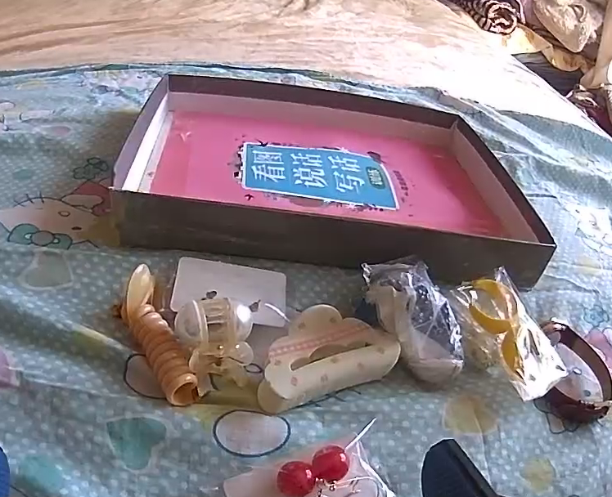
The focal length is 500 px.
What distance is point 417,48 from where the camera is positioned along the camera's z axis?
2.945 ft

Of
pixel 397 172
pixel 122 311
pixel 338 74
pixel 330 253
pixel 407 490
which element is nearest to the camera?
pixel 407 490

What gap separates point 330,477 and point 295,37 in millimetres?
733

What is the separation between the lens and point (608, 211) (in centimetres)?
51.7

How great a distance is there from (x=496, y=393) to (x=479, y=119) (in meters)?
0.437

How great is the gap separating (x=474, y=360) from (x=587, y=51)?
1.855 metres

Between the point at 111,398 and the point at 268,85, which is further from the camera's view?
the point at 268,85

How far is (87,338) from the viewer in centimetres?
23.8

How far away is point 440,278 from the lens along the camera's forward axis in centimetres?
33.9

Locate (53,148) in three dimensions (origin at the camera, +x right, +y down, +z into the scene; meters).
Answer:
(-0.203, -0.088, 0.373)

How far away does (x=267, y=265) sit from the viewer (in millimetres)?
315

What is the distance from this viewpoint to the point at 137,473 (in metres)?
0.204

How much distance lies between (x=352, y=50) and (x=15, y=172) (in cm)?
59.1

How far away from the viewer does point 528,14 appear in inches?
64.49

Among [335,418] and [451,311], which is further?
[451,311]

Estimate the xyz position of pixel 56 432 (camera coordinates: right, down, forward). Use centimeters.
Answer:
(-11.7, 8.6, 20.6)

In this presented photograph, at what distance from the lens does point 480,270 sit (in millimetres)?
335
